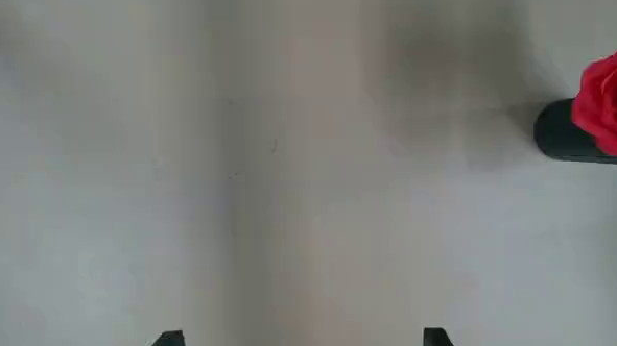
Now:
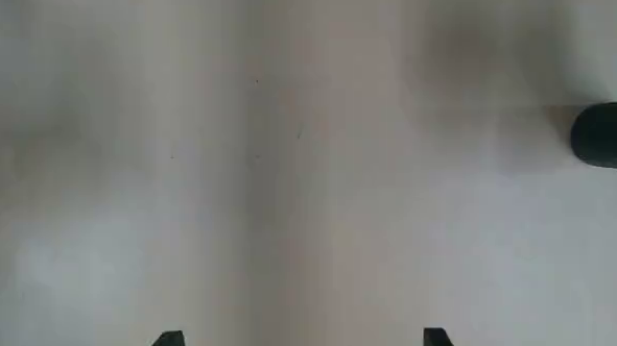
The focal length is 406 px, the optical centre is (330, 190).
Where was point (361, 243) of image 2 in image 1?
[341, 251]
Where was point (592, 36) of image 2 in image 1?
[545, 37]
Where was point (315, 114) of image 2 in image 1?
[287, 130]
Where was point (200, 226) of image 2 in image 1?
[185, 245]
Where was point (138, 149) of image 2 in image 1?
[121, 176]
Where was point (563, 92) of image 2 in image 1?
[523, 91]
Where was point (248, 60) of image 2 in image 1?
[220, 84]
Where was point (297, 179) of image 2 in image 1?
[274, 194]
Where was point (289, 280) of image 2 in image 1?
[274, 292]
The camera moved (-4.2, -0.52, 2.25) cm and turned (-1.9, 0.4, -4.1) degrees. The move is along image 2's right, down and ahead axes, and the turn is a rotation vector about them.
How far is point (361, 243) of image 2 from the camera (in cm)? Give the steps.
In image 1: (341, 251)
Lens distortion: small
Without the rotation = (341, 251) rotated by (1.9, -0.4, 4.1) degrees = (334, 238)
Disparity in x = 334 − 361 = -27 px
Pixels from centre = 334 − 330 = 4 px
Depth = (focal length × move right − pixels from centre × move ahead) / disparity = (406 × (-4.2) − 4 × 2.25) / (-27) = (-1705.2 − 9) / (-27) = -1714.2 / (-27) = 63.5 cm
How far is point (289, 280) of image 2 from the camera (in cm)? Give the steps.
In image 1: (274, 292)
Lens distortion: small
Without the rotation = (274, 292) rotated by (1.9, -0.4, 4.1) degrees = (265, 274)
Disparity in x = 265 − 289 = -24 px
Pixels from centre = 265 − 330 = -65 px
Depth = (focal length × move right − pixels from centre × move ahead) / disparity = (406 × (-4.2) − (-65) × 2.25) / (-24) = (-1705.2 − (-146.25)) / (-24) = -1558.95 / (-24) = 65.0 cm
